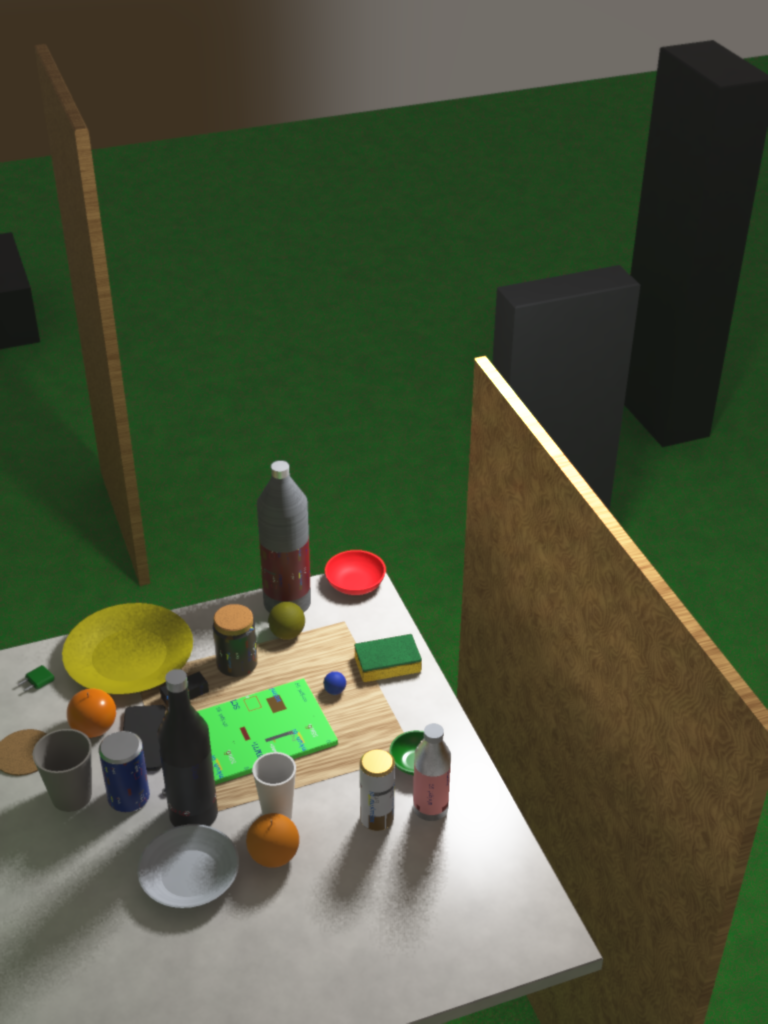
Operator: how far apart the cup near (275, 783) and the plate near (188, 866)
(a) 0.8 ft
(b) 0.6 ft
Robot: (b) 0.6 ft
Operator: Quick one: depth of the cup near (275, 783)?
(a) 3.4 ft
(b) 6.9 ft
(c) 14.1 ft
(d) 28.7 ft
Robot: (b) 6.9 ft
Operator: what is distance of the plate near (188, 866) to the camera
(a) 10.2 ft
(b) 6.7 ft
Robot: (b) 6.7 ft
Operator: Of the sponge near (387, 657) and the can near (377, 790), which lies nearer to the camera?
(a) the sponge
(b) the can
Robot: (b) the can
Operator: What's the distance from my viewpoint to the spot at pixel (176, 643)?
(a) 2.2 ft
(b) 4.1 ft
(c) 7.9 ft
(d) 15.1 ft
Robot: (c) 7.9 ft
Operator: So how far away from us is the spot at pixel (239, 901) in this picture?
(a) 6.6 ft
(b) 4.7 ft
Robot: (a) 6.6 ft
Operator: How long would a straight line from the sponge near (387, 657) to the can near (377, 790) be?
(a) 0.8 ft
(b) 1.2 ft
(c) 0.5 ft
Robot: (b) 1.2 ft
